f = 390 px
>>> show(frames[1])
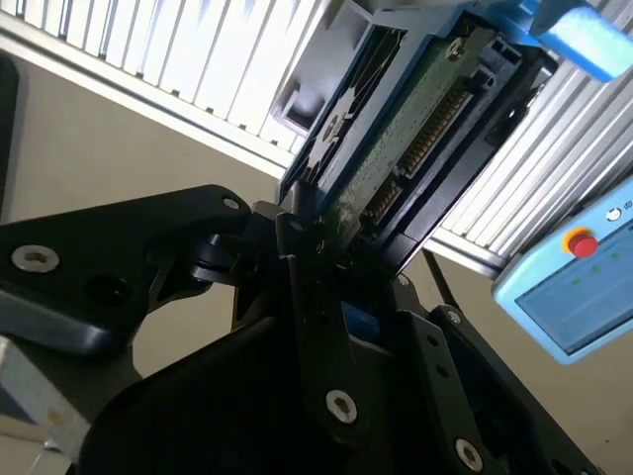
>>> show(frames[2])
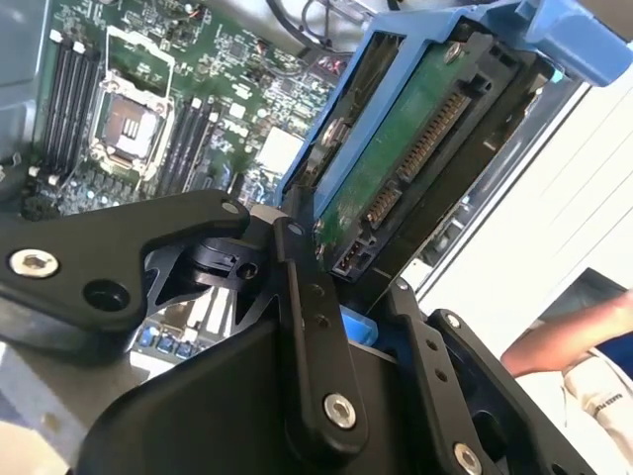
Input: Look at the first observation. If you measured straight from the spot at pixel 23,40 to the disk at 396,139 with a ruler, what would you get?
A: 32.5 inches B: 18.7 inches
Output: B
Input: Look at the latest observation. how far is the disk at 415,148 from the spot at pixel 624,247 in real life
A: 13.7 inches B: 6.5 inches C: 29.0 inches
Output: C
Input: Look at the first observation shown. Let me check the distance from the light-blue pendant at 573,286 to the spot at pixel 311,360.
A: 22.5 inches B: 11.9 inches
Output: A
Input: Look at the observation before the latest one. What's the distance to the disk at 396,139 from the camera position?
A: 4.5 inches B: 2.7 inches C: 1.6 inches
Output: A
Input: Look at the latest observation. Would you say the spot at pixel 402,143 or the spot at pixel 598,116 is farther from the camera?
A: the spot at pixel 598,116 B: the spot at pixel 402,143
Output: A
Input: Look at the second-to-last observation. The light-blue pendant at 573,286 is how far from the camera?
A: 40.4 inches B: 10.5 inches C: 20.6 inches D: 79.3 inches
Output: C
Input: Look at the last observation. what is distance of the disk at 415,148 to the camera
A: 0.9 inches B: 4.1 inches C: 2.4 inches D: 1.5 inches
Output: B
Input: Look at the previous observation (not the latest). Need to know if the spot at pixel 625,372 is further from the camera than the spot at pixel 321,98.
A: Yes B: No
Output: A
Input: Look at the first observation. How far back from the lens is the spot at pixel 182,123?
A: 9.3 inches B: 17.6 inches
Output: B
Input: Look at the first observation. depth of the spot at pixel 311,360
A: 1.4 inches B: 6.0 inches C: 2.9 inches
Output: C
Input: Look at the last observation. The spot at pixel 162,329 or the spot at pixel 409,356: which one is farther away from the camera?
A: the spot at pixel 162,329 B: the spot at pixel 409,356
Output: A
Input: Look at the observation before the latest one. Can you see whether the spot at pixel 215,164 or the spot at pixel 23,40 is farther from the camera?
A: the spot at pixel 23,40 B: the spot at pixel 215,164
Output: B
